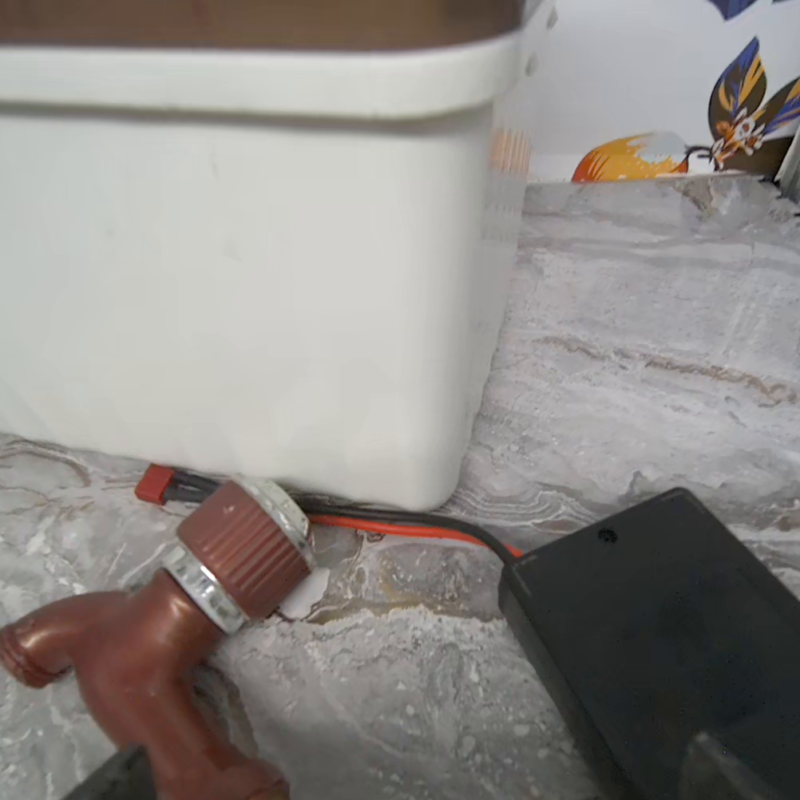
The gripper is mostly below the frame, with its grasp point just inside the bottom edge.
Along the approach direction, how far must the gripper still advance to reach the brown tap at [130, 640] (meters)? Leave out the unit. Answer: 0.046
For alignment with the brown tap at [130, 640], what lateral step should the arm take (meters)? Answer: 0.079 left
